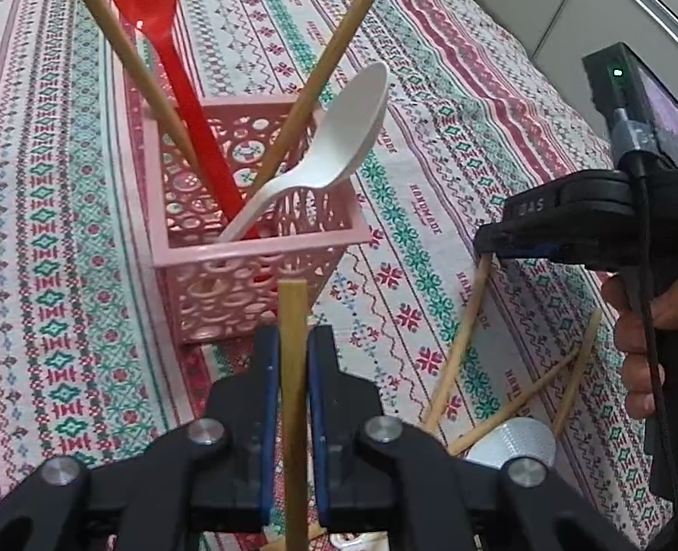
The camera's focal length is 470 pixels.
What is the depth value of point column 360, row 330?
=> around 24.6 centimeters
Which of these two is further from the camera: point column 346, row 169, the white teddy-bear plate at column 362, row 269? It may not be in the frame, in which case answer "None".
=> None
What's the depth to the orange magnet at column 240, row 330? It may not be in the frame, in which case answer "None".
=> None
